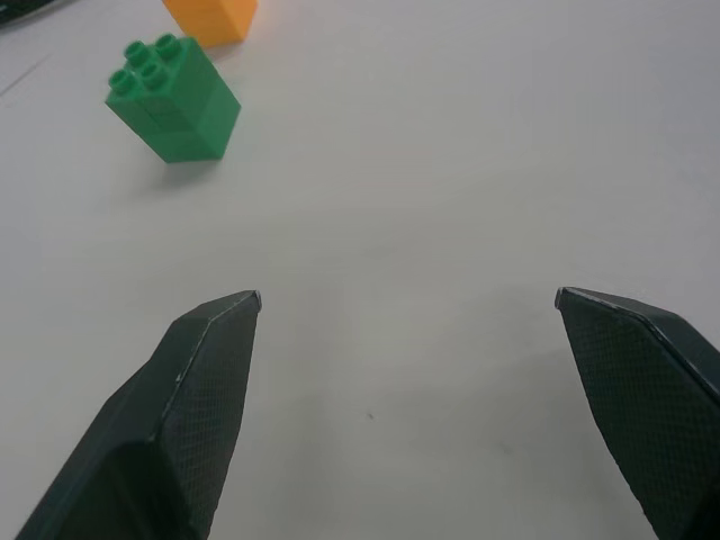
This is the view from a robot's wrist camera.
The point at (662, 464): less than 5 centimetres from camera? Return JSON. Answer: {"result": false}
The point at (664, 475): less than 12 centimetres from camera? Return JSON. Answer: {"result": true}
The point at (407, 410): less than 7 centimetres from camera? Return JSON. Answer: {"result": false}
The point at (186, 408): less than 10 centimetres from camera? Return JSON. Answer: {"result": true}
The point at (254, 20): less than 10 centimetres from camera? Return JSON. Answer: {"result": false}
The point at (664, 509): less than 4 centimetres from camera? Return JSON. Answer: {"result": false}
Along the viewing direction, how far away is the point at (386, 405), in cm? Return JSON. Answer: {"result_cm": 11.7}
